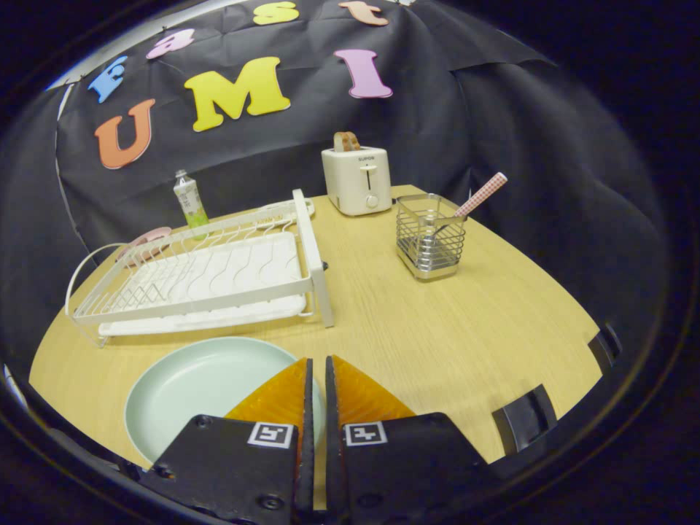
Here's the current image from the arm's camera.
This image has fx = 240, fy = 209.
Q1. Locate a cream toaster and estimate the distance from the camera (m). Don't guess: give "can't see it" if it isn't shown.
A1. <357, 179>, 0.466m

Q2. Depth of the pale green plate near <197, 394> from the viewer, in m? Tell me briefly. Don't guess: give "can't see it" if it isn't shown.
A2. About 0.150m.

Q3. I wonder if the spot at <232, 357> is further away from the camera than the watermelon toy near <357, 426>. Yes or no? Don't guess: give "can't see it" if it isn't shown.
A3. can't see it

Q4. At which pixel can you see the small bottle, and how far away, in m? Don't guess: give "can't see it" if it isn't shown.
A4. <189, 200>, 0.469m

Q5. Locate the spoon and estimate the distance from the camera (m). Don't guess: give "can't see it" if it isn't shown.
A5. <479, 195>, 0.227m

